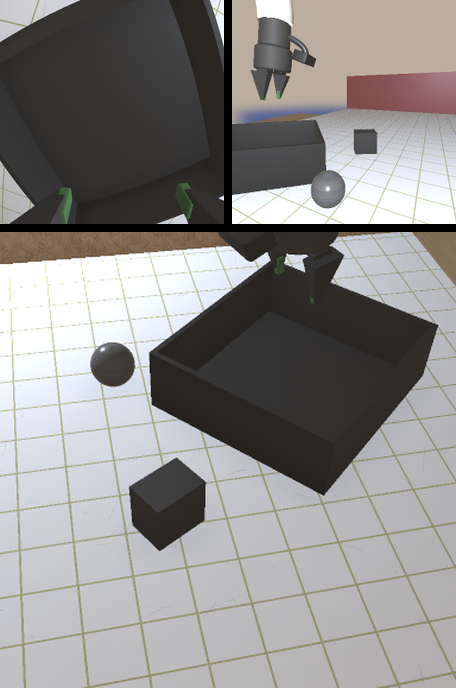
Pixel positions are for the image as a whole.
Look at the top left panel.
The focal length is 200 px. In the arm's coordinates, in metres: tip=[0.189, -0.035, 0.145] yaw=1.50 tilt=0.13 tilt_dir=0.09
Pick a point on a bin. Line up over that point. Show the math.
Bin: at (111, 107)
Spot straight below the gripper: (110, 103)
Offset right in the picture ≈ 0.000 m
Offset up in the picture ≈ -0.005 m
Picture right, in the arm's axes = (cos(yaw), sin(yaw)) = (cos(1.50), sin(1.50)) = (0.071, 0.997)
Picture up, in the arm's axes = (-sin(yaw), cos(yaw)) = (-0.997, 0.071)
Move = offset right × picture right + offset up × picture up = 0.000 × (0.071, 0.997) + (-0.005) × (-0.997, 0.071) = (0.005, 0.000) m
New position = tip + move = (0.189, -0.035) + (0.005, 0.000) = (0.194, -0.035) m
Length of the move = √(0.005² + 0.000²) = 0.005 m
Lined up to begin with (within 0.02 m)? 0.005 < 0.02, so yes
